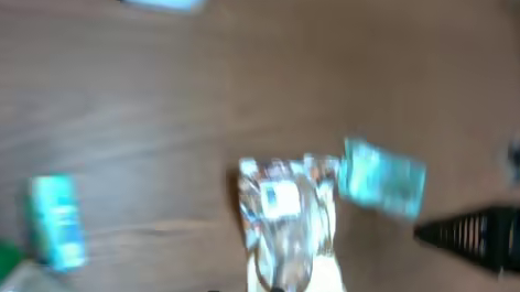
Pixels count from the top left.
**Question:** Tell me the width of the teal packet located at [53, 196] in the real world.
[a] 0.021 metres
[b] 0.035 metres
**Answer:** [b] 0.035 metres

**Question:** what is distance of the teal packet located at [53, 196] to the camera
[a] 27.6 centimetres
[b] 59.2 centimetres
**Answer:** [a] 27.6 centimetres

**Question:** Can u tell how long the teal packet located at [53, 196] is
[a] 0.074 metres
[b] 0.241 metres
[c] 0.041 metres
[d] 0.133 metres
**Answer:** [a] 0.074 metres

